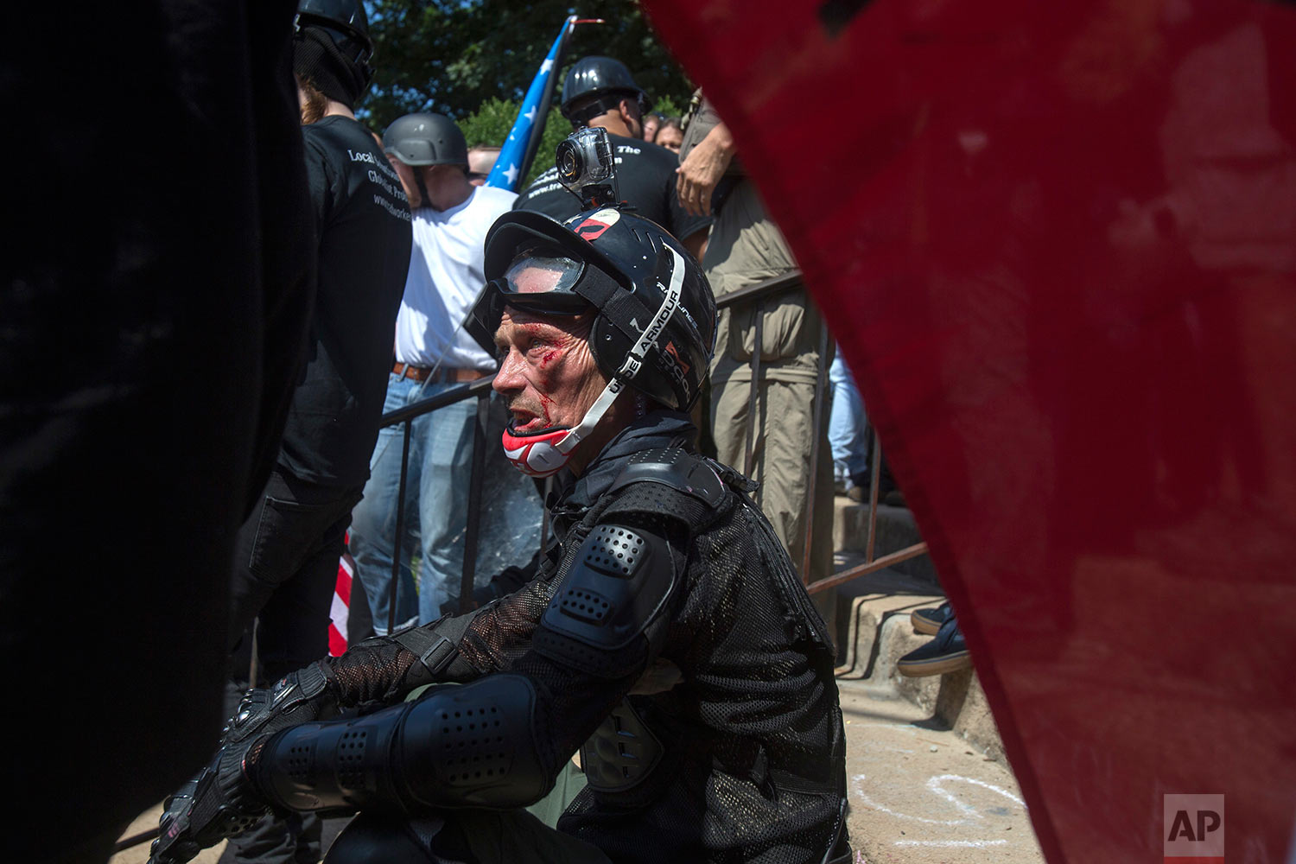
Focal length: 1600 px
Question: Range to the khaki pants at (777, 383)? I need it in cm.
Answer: That's 388.4 cm.

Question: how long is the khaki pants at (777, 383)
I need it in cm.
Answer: close to 97.0 cm

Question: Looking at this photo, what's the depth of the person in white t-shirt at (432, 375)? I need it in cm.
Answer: Roughly 403.6 cm.

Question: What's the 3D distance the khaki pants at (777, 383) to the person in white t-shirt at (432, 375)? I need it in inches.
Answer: About 34.4 in apart.

